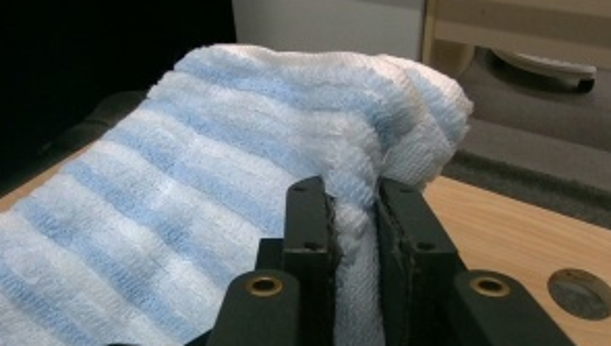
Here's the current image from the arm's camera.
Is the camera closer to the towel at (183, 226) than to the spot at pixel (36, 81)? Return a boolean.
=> true
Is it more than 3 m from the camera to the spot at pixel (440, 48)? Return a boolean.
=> false
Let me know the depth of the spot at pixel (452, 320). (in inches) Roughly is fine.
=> 3
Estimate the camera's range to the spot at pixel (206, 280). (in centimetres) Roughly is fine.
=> 10
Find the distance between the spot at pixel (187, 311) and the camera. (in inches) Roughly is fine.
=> 4
